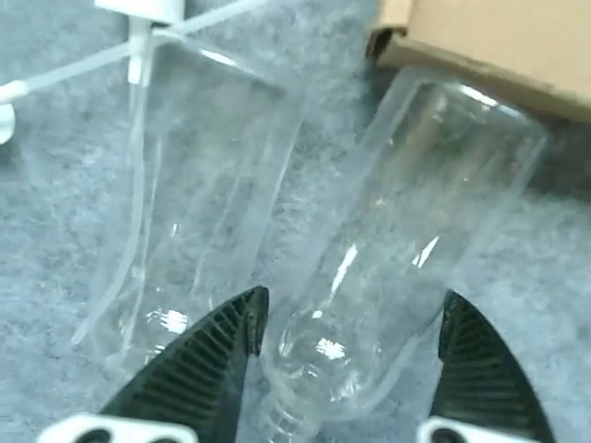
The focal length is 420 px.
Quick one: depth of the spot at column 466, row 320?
4.3 inches
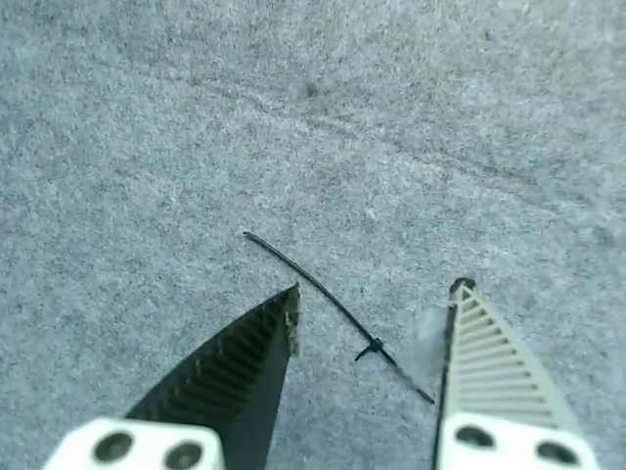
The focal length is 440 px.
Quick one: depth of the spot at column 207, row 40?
7.3 inches
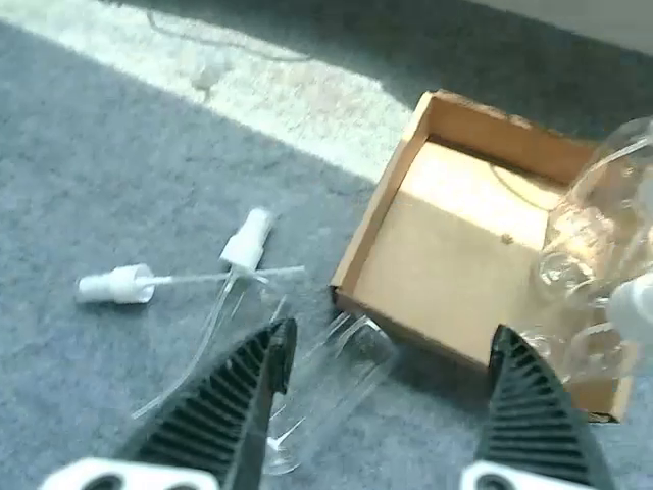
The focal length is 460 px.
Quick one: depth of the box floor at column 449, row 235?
11.6 inches
